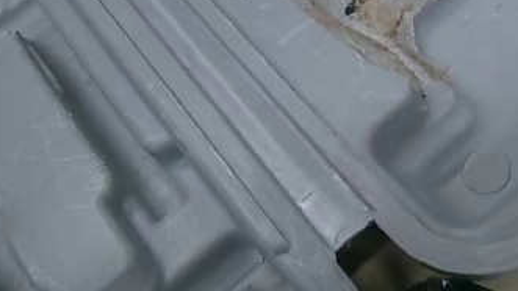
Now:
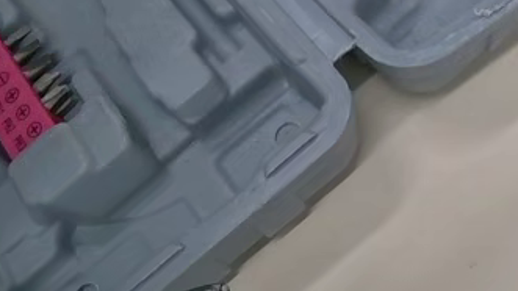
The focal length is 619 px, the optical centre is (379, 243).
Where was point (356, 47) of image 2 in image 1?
[374, 226]
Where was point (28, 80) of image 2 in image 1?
out of view
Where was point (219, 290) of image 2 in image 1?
on the gripper
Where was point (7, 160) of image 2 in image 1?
out of view
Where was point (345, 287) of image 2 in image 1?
out of view
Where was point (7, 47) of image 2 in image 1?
out of view
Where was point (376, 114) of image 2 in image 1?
out of view
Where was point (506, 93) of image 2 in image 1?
out of view
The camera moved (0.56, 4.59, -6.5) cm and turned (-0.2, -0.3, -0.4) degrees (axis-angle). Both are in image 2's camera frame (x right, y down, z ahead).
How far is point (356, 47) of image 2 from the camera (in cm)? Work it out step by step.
Same point in image 1: (374, 226)
Lens distortion: small
Without the rotation = (374, 226) rotated by (0.2, 0.3, 0.4) degrees = (377, 224)
Parallax in y = 224 − 47 = 177 px
Pixels from centre = 224 − 243 = -19 px
Depth = (focal length × move down − pixels from centre × move ahead) / parallax = (619 × 4.59 − (-19) × (-6.5)) / 177 = (2841.21 − 123.5) / 177 = 2717.71 / 177 = 15.4 cm
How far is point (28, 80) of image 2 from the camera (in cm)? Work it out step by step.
Same point in image 1: out of view, so can't triangulate
Estimated depth ≈ 17.9 cm
